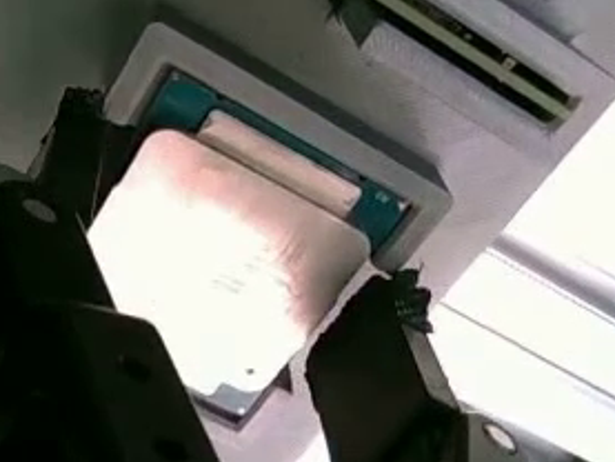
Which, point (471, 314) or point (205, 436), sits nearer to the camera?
point (205, 436)

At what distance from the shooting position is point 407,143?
0.16 m

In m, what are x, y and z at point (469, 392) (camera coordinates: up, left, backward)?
(-0.035, -0.034, -0.196)

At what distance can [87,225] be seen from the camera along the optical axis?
0.375 ft

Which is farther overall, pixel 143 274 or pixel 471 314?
pixel 471 314

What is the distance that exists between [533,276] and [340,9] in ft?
0.23

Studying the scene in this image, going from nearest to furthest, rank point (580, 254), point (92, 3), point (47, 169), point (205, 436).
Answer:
point (205, 436) → point (47, 169) → point (92, 3) → point (580, 254)

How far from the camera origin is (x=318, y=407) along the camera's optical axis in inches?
5.71

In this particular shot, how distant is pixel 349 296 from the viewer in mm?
155

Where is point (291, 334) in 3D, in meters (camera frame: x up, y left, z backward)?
(-0.018, 0.003, -0.157)

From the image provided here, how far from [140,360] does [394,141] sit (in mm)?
83

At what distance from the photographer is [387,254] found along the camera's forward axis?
15.6 cm

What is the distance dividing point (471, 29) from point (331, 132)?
28mm

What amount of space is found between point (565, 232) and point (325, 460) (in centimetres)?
7.0

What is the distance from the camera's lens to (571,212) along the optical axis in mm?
177

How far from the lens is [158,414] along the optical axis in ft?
0.26

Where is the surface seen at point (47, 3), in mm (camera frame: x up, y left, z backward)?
(37, 42, -141)

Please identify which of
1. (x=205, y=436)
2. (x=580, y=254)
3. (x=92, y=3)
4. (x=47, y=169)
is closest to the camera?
(x=205, y=436)

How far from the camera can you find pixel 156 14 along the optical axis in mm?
144

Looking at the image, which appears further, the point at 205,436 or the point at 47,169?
the point at 47,169

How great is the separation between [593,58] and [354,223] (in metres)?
0.05

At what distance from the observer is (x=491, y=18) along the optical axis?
0.13 m
